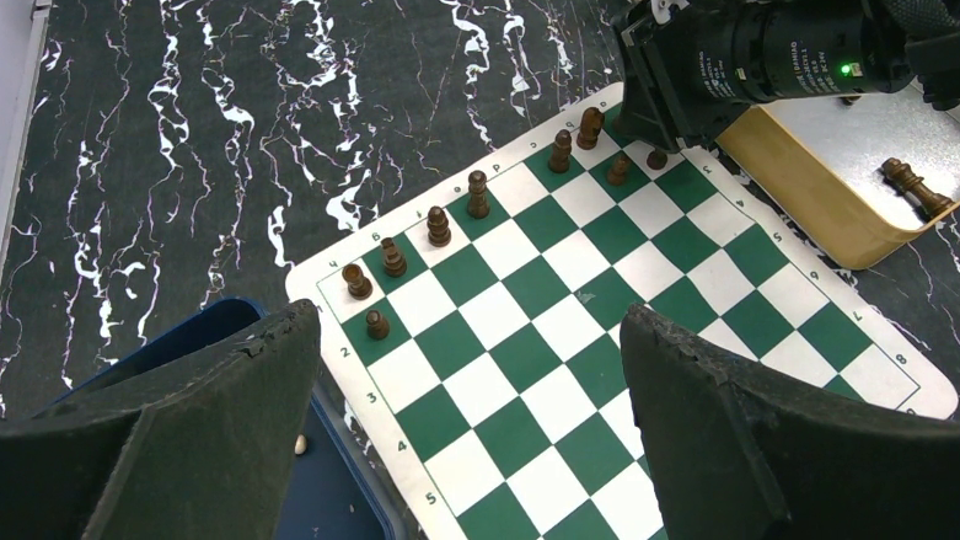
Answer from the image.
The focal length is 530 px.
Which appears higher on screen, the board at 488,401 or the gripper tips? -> The gripper tips are higher in the camera image.
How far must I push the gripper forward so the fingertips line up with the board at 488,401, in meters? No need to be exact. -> Around 0.06 meters to go.
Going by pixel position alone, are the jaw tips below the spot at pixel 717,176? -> Yes.
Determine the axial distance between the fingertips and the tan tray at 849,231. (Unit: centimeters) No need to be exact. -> About 16 centimeters, forward only.
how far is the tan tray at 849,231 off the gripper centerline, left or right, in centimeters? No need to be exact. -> Something like 26 centimeters to the right.
